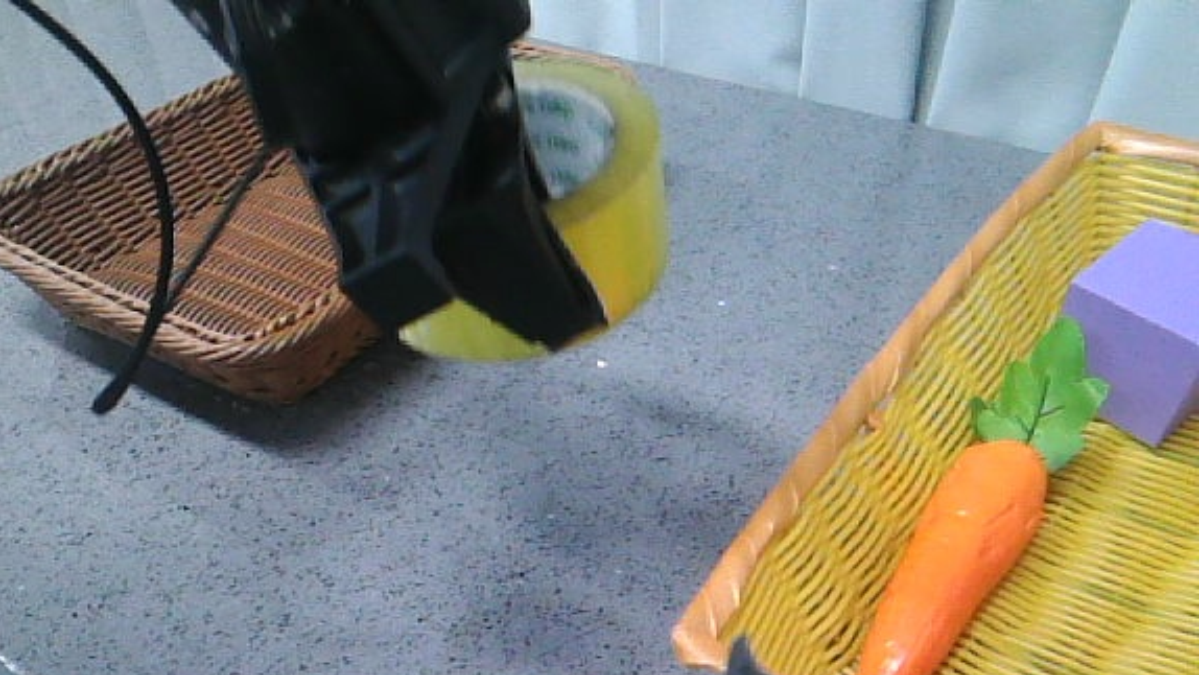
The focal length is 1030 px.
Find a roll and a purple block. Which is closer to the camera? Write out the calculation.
Roll: at (562, 199), depth ≈ 32.1 cm
Purple block: at (1137, 322), depth ≈ 41.6 cm
Comparison: 32.1 < 41.6
Closer to the camera: roll
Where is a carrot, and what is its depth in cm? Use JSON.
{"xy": [949, 552], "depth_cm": 37.5}
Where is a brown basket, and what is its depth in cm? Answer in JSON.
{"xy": [189, 239], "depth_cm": 62.4}
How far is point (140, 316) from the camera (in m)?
0.466
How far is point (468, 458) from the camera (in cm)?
48.3
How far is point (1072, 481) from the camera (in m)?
0.437
